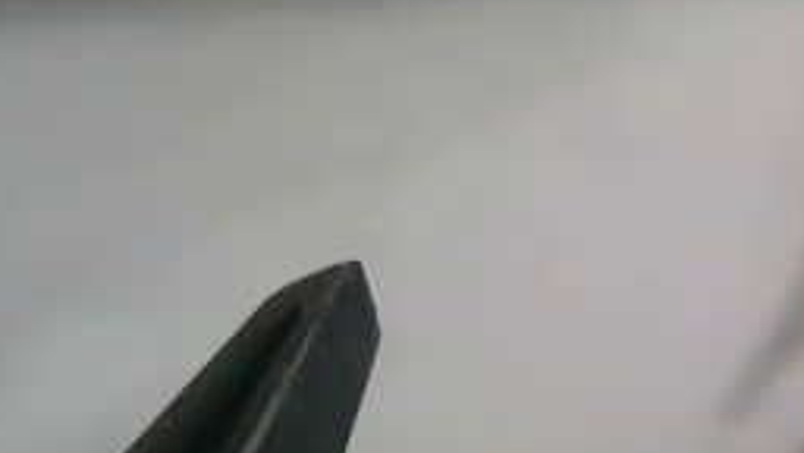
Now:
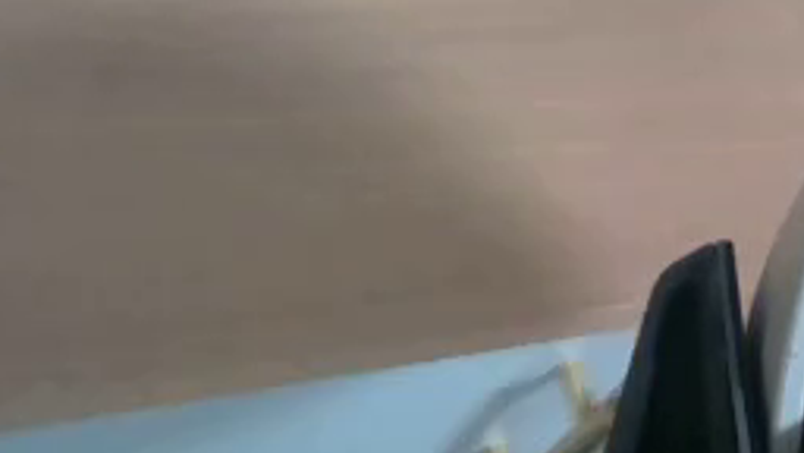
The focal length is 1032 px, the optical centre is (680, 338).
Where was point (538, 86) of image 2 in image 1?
out of view
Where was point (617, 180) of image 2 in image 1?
out of view
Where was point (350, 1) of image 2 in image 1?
out of view
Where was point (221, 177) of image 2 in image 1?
out of view
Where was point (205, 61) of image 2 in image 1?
out of view
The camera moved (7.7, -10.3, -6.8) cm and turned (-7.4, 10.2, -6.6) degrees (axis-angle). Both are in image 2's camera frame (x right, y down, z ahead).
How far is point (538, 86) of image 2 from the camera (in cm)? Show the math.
In image 1: out of view, so can't triangulate
Estimated depth ≈ 25.9 cm
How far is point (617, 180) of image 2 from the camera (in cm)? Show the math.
In image 1: out of view, so can't triangulate
Estimated depth ≈ 25.8 cm
